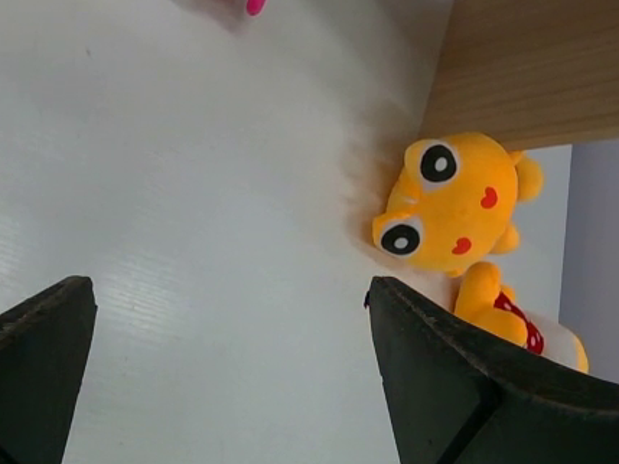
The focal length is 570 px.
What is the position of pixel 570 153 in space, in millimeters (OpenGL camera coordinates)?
(381, 116, -864)

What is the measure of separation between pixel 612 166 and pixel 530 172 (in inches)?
16.42

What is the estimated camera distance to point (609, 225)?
845 millimetres

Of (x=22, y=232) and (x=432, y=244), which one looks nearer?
(x=22, y=232)

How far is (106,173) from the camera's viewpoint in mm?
282

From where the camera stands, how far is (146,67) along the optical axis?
30.4 cm

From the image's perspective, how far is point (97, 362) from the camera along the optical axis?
0.898 feet

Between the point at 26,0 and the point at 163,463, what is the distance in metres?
0.25

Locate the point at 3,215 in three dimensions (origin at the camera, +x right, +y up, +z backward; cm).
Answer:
(-13.8, 0.7, -24.1)

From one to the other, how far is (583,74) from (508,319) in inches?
8.27

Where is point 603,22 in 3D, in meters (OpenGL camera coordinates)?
(0.228, 0.164, -0.459)

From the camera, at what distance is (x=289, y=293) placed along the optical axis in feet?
1.26

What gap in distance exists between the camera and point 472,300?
1.761ft

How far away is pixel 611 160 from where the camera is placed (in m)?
0.88

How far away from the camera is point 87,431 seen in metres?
0.27

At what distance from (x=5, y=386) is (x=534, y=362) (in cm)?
8.7

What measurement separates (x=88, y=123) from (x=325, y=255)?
7.87 inches

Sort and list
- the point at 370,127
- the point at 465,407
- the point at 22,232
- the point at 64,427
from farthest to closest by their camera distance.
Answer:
1. the point at 370,127
2. the point at 22,232
3. the point at 64,427
4. the point at 465,407

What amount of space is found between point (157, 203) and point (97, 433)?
0.403 ft

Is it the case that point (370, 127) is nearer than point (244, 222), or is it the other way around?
point (244, 222)

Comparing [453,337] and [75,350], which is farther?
[75,350]

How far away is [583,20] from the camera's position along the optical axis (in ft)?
1.55

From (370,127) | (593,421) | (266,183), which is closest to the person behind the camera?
(593,421)
